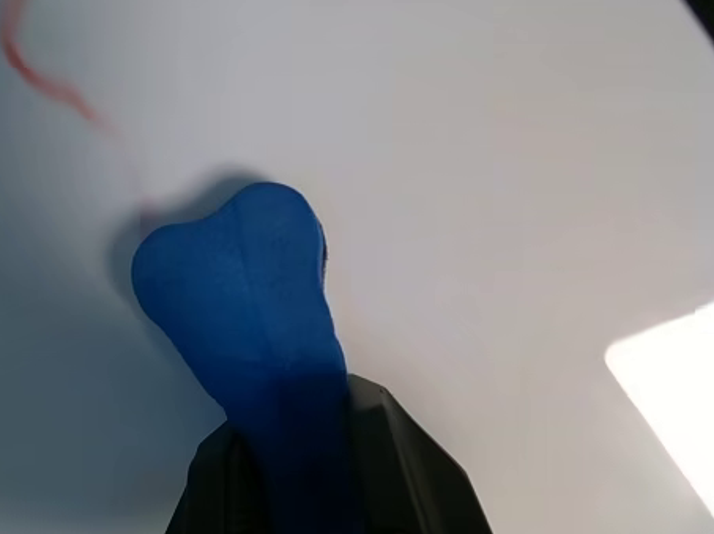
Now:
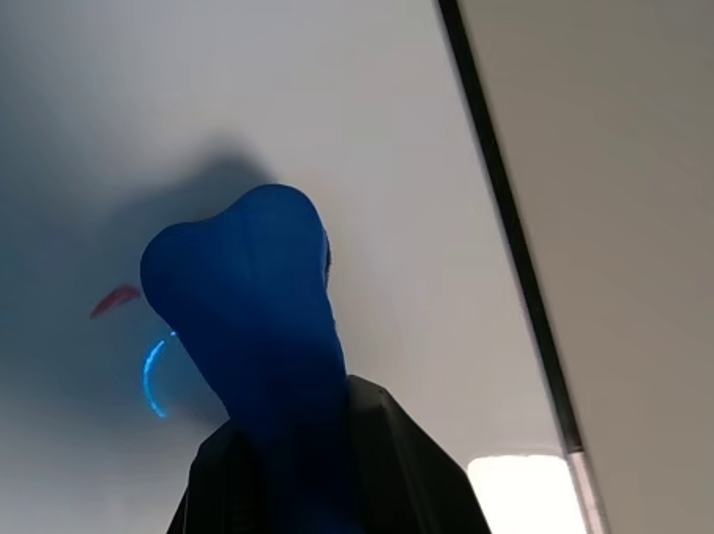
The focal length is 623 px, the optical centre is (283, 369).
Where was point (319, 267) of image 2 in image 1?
moved
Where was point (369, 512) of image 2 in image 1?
on the gripper
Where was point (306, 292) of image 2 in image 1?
moved
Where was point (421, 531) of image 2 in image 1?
on the gripper
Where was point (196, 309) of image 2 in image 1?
moved
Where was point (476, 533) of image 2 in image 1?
on the gripper
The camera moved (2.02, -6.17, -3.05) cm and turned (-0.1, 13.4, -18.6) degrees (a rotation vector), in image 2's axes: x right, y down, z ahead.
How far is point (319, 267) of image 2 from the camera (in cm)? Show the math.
Same point in image 1: it moved, so can't triangulate
Depth ≈ 12.2 cm
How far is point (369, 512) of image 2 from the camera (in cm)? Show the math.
Same point in image 1: it moves with the camera, so can't triangulate
Depth ≈ 9.1 cm
